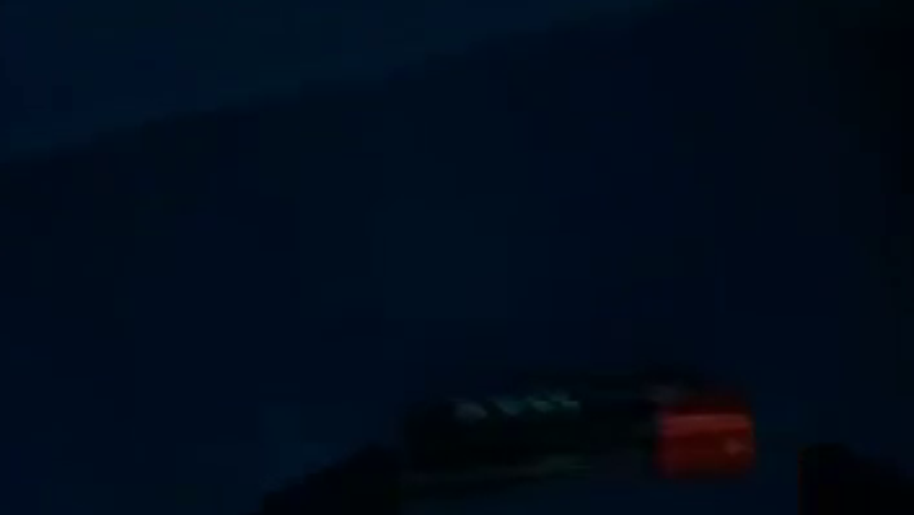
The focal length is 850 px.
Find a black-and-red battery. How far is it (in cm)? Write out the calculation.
Location: (550, 430)
Opposite edges: (404, 443), (750, 424)
Span in pixels = sqrt((750 - 404)^2 + (443 - 424)^2) = 347 px
Real span ≈ 5.5 cm
Depth = focal length * real span / span in pixels = 850 * 5.5 / 347 = 13.5 cm
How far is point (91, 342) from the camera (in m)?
0.12
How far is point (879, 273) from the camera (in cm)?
14.1
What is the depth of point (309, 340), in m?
0.13
